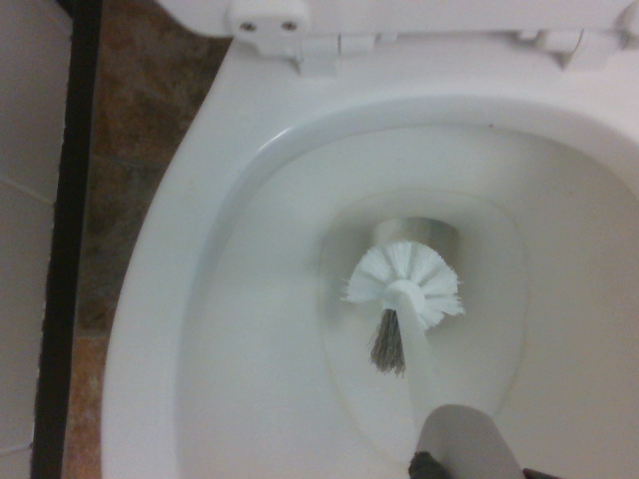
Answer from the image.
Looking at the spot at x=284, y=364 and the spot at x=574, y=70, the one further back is the spot at x=284, y=364.
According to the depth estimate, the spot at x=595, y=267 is 41 cm from the camera.
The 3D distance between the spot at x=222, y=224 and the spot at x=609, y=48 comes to 22 cm.
